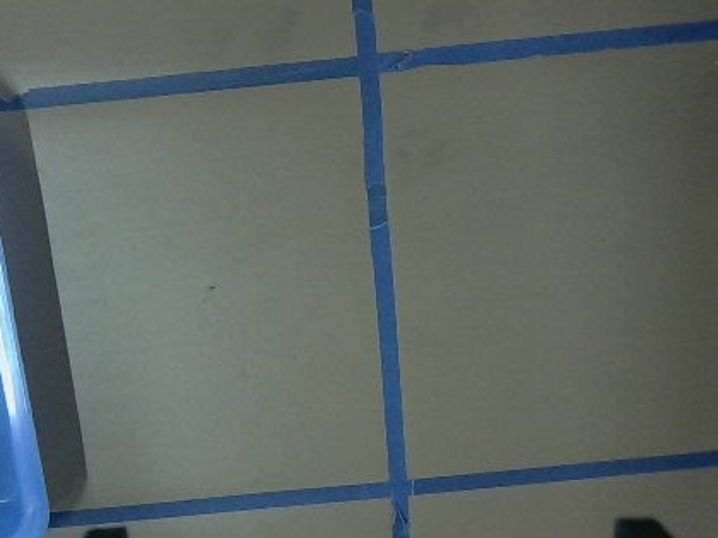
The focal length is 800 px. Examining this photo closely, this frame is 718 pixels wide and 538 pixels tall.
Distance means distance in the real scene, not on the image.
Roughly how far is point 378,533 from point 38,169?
0.922 feet

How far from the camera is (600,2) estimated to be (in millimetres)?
406

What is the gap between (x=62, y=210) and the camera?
1.347 feet

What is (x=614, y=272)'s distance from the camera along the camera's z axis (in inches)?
17.39

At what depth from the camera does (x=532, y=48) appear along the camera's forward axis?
0.409 meters

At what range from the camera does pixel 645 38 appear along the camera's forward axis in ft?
1.352

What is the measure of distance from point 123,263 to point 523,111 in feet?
0.740

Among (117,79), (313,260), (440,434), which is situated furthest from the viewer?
(440,434)

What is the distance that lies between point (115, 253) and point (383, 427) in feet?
0.584

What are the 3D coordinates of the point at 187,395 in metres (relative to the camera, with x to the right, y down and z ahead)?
(-0.096, 0.071, 0.441)

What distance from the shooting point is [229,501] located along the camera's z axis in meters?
0.459

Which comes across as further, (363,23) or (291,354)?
(291,354)

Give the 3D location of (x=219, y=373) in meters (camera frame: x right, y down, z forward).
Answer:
(-0.077, 0.058, 0.439)

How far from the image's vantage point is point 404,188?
0.422m

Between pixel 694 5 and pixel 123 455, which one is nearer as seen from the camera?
pixel 694 5

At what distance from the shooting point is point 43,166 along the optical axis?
0.404 m

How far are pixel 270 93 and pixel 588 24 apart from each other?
0.165m

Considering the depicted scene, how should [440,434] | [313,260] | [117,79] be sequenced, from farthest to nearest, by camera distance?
[440,434] → [313,260] → [117,79]

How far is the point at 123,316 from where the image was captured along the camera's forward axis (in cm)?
42.7

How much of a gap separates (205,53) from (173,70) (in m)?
0.019

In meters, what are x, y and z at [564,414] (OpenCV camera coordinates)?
(0.116, 0.082, 0.460)

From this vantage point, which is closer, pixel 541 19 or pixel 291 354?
pixel 541 19

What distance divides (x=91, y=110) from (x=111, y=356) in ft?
0.439
